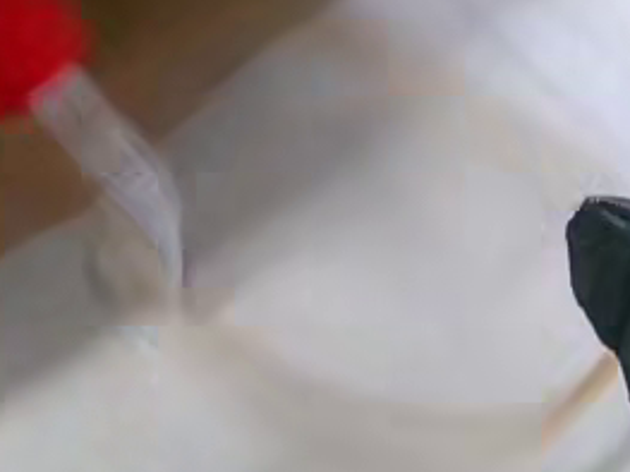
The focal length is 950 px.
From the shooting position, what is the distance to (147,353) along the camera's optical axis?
0.19 meters

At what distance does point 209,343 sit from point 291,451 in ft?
0.09

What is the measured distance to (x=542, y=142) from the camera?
9.20 inches

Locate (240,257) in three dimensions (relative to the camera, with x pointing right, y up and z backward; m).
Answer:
(-0.016, -0.004, -0.201)

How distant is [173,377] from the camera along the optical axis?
186mm

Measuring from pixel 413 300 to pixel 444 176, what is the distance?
0.04m

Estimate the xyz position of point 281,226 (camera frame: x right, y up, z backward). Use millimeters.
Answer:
(-8, 2, -208)

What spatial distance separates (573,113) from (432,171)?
4.2 cm

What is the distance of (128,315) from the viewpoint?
19.1 centimetres

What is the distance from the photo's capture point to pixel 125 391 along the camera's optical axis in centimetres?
18.3

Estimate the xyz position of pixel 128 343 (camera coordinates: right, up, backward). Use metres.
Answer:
(-0.037, -0.022, -0.188)

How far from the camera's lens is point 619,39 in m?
0.26

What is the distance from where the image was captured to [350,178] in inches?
8.59

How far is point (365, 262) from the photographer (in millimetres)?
206

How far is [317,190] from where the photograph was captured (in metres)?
0.21
